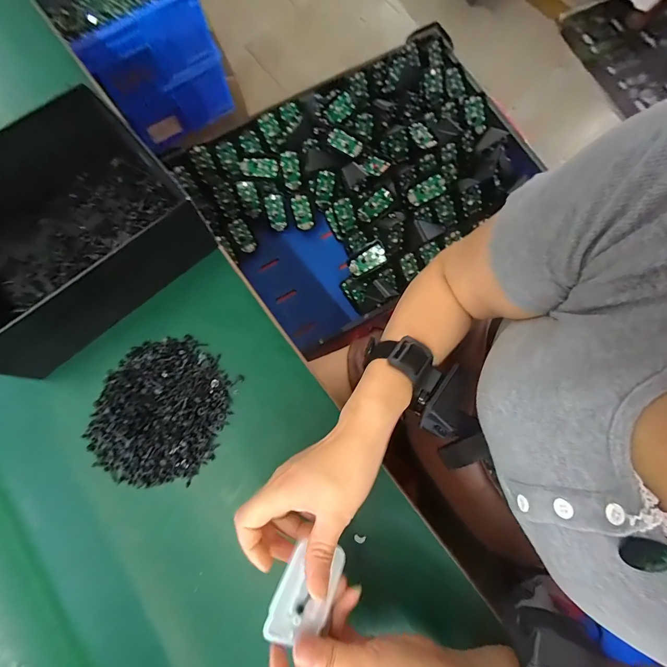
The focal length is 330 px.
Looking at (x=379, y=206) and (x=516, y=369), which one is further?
(x=379, y=206)

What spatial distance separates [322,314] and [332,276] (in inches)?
3.14

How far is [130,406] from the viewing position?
315 millimetres

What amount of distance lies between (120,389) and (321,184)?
0.465 meters

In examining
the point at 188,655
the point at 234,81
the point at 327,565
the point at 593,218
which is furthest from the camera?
the point at 234,81

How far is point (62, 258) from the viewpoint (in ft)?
1.184

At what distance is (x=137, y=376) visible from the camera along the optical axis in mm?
326

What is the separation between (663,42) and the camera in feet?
3.664

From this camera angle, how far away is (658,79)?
1109 mm

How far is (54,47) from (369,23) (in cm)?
135.3

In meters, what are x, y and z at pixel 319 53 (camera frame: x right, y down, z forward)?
(-0.061, -1.227, 1.455)

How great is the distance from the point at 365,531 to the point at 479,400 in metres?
0.159

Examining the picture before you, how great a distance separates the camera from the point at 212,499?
0.407 meters

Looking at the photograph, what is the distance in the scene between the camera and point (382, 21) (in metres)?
1.312

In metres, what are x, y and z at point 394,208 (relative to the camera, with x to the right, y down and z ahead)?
(0.106, -0.216, 0.574)

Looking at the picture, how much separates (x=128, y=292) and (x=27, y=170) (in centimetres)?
17.1

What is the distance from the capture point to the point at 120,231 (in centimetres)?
37.1

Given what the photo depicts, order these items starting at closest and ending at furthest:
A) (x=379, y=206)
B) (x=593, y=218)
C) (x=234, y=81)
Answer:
1. (x=593, y=218)
2. (x=379, y=206)
3. (x=234, y=81)

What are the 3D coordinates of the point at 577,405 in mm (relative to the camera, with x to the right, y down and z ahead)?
(143, 42, 194)

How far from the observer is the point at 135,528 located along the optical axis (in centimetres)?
34.9

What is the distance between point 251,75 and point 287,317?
3.773 ft

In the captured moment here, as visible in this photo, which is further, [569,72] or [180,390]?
[569,72]

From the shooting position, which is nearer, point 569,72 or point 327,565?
point 327,565
